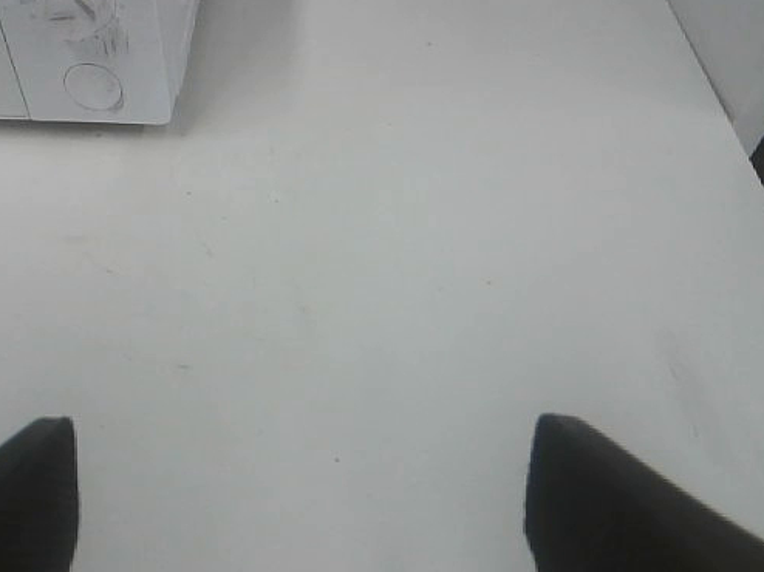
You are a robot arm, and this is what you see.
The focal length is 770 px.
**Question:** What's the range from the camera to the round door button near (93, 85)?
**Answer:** ~49.1 cm

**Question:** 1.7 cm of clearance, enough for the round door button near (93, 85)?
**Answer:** no

